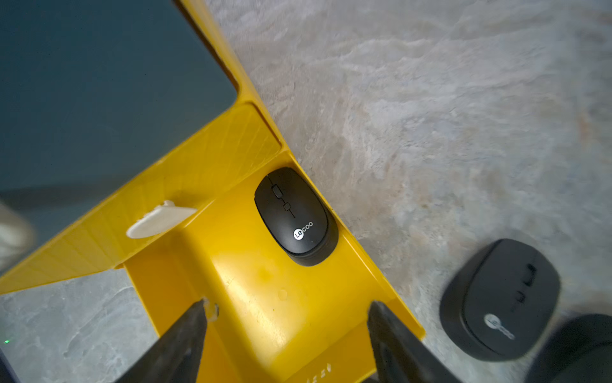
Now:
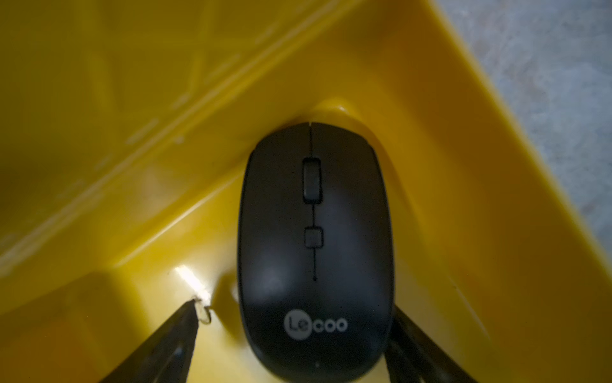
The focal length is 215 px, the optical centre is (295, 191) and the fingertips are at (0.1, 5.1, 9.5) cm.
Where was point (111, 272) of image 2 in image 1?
[182, 230]
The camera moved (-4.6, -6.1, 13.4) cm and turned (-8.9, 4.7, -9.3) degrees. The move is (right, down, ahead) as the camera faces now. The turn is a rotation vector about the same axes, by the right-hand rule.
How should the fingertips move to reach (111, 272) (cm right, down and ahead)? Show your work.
In image 1: (182, 230)
Lens distortion: small
With the camera's turn undone = (182, 230) rotated by (8.9, -4.7, 9.3) degrees = (157, 177)
Parallax in y = 177 − 272 = -95 px
Pixels from centre = 177 − 191 = -14 px
Depth = (focal length × move down − pixels from centre × move ahead) / parallax = (215 × (-6.1) − (-14) × 13.4) / (-95) = (-1311.5 − (-187.6)) / (-95) = -1123.9 / (-95) = 11.8 cm
Right of the camera ≈ -10.2 cm
Down from the camera ≈ 4.1 cm
Offset = (right, down, depth) − fingertips = (-10.2, 4.1, 11.8) − (0.1, 5.1, 9.5) = (-10.3, -1.0, 2.3) cm
Between the fingers? no
